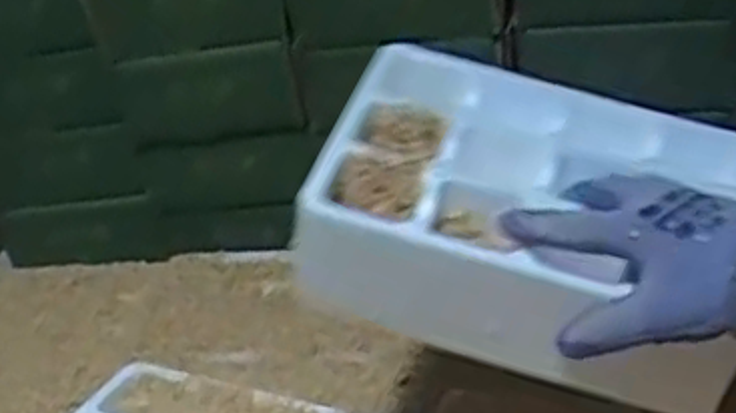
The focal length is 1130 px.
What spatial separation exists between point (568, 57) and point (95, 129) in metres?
0.513

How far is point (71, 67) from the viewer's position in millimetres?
1194

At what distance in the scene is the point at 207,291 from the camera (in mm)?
1140

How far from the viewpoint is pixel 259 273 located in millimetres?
1131

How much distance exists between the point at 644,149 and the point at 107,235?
0.796 m

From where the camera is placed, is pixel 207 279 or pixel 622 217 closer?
pixel 622 217

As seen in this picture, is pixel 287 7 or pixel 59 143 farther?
pixel 59 143

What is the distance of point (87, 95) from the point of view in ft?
3.979

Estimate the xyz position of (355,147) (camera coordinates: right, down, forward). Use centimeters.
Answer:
(-0.7, -3.3, 64.3)

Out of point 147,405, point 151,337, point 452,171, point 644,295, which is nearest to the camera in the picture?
point 644,295

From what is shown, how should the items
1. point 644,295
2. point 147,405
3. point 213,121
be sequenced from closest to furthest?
point 644,295, point 147,405, point 213,121

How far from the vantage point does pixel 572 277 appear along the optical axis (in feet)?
1.916

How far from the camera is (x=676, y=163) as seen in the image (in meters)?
0.688

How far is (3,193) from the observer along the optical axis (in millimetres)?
1334

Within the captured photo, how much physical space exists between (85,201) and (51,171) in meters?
0.051

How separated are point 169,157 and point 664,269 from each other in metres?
0.776

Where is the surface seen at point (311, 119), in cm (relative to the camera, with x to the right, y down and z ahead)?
(-5.8, -8.9, 116.3)

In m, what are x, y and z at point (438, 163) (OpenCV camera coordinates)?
(0.040, -0.024, 0.646)

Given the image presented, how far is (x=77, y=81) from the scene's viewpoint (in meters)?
1.205

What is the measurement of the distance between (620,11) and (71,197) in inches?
25.53

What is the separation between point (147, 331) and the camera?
3.571 ft

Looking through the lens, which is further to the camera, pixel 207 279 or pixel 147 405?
pixel 207 279
